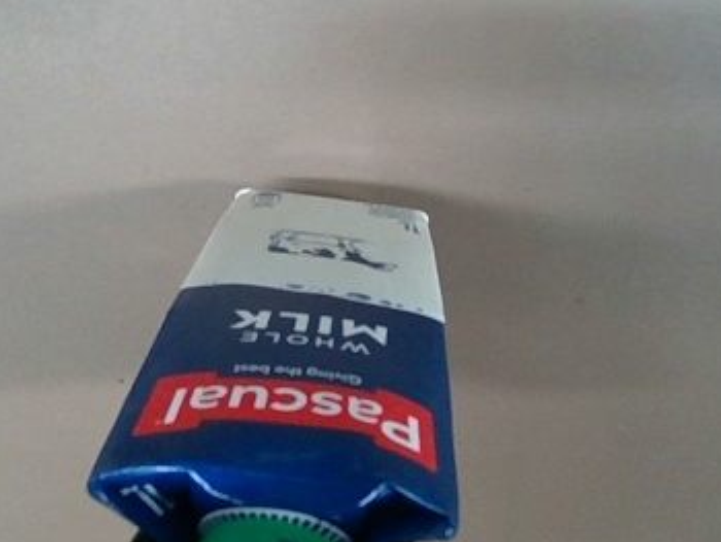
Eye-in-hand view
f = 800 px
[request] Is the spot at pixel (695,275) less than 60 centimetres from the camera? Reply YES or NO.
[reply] YES
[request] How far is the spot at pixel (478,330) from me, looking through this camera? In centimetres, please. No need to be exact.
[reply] Roughly 37 centimetres.
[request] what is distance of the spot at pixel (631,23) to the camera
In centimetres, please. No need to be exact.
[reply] The camera is 33 centimetres from the spot at pixel (631,23).
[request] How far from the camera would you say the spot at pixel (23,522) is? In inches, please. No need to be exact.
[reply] Roughly 16 inches from the viewpoint.
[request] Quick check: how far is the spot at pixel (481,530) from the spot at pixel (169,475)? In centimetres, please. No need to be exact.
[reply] Best guess: 30 centimetres.
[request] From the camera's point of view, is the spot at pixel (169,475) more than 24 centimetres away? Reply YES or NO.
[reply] NO
